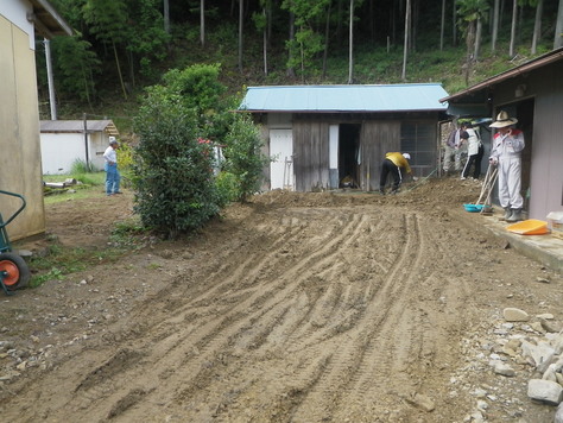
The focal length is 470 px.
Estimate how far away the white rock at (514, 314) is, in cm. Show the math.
Edge pixels: (502, 314), (528, 314)
Actual span ≈ 25.7 cm
Span in pixels = 528 - 502 = 26 px
Distance from the camera = focal length · actual span / span in pixels = 470 · 25.7 / 26 = 464.6 cm
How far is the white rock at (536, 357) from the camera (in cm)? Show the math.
Edge pixels: (522, 341), (549, 364)
Actual span ≈ 27.7 cm
Span in pixels = √((549 - 522)² + (364 - 341)²) = 35 px
Distance from the camera = focal length · actual span / span in pixels = 470 · 27.7 / 35 = 372.0 cm
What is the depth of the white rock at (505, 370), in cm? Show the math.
Edge pixels: (493, 367), (515, 372)
Actual span ≈ 16.8 cm
Span in pixels = √((515 - 493)² + (372 - 367)²) = 23 px
Distance from the camera = focal length · actual span / span in pixels = 470 · 16.8 / 23 = 343.3 cm
